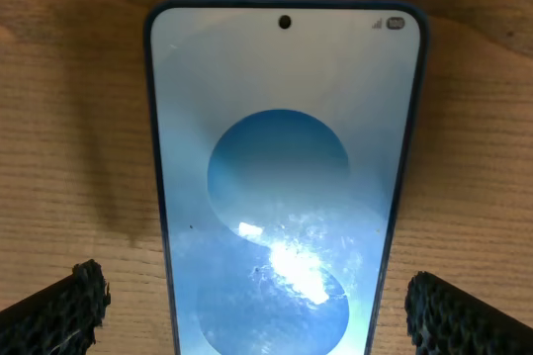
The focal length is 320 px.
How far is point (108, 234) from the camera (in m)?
0.115
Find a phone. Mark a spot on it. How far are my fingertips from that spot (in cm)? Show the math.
Where the fingertips would meet: at (252, 291), depth ≈ 9.5 cm
Phone: at (285, 79), depth ≈ 8.7 cm
Forward = object depth - fingertip depth = 8.7 - 9.5 = -0.8 cm
Right of the fingertips ≈ 0.9 cm
Down from the fingertips ≈ -6.0 cm
Distance = √(forward² + right² + down²) = √((-0.8)² + 0.9² + (-6.0)²) = 6.1 cm
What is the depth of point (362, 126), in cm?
9.2
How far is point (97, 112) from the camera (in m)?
0.100
